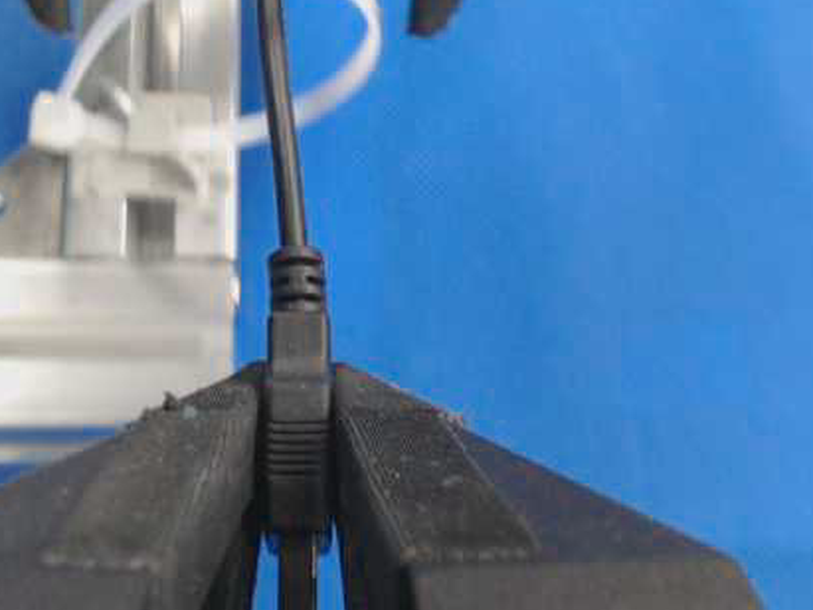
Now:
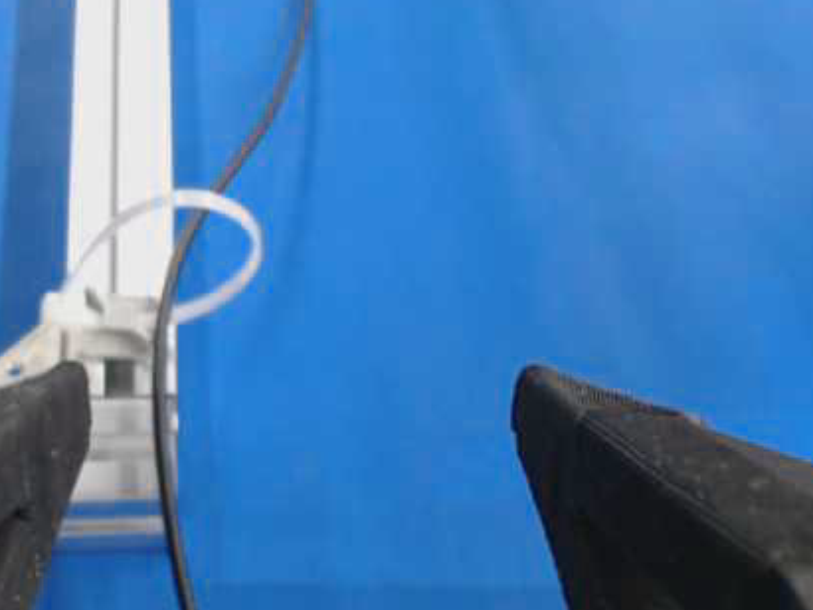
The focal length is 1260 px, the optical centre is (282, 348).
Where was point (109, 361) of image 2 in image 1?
[136, 201]
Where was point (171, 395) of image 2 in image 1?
[229, 257]
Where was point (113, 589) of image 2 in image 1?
hidden
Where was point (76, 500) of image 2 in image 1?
[80, 425]
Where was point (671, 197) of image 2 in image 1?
out of view
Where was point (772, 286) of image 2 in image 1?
out of view
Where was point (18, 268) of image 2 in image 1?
[13, 40]
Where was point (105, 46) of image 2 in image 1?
out of view
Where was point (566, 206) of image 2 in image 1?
out of view
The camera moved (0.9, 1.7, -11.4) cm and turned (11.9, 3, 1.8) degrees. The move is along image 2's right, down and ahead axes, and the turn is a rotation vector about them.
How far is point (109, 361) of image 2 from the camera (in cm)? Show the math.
Same point in image 1: (136, 201)
Lens distortion: small
Corrected for the turn = (136, 201) rotated by (-11.9, -3, -1.8) degrees = (68, 469)
Shift in y = 469 − 361 = 108 px
Pixels from centre = 469 − 348 = 121 px
Depth = (focal length × move down − pixels from centre × move ahead) ÷ shift = (1260 × 1.7 − 121 × (-11.4)) ÷ 108 = (2142 − (-1379.4)) ÷ 108 = 3521.4 ÷ 108 = 32.6 cm
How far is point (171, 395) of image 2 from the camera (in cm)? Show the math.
Same point in image 1: (229, 257)
Lens distortion: small
Corrected for the turn = (229, 257) rotated by (-11.9, -3, -1.8) degrees = (163, 523)
Shift in y = 523 − 395 = 128 px
Pixels from centre = 523 − 348 = 175 px
Depth = (focal length × move down − pixels from centre × move ahead) ÷ shift = (1260 × 1.7 − 175 × (-11.4)) ÷ 128 = (2142 − (-1995)) ÷ 128 = 4137 ÷ 128 = 32.3 cm
